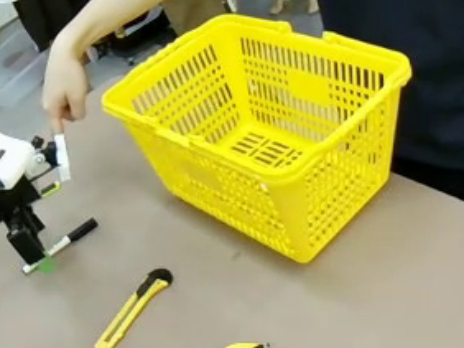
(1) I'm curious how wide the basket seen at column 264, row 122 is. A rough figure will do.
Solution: Looks like 37 centimeters.
